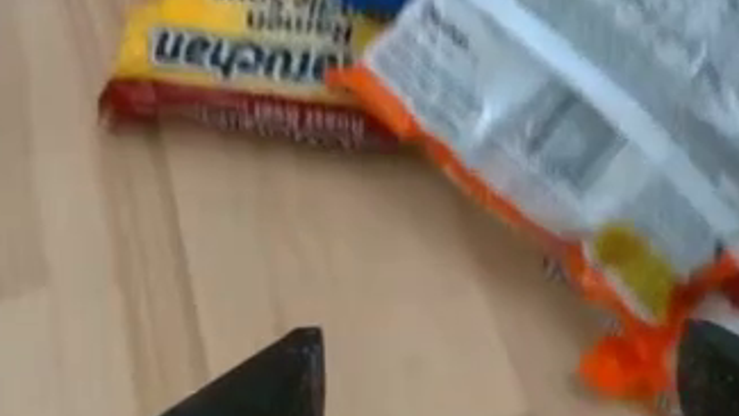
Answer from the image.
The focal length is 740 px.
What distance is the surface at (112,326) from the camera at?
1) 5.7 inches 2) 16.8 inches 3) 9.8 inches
3) 9.8 inches

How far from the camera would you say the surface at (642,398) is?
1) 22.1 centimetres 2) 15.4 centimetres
1) 22.1 centimetres

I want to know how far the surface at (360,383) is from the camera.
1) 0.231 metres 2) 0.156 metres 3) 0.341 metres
1) 0.231 metres

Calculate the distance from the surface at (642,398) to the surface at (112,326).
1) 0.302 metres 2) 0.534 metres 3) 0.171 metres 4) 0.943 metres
3) 0.171 metres

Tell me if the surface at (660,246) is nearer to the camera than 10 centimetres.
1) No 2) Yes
1) No

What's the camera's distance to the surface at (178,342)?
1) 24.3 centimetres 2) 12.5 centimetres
1) 24.3 centimetres

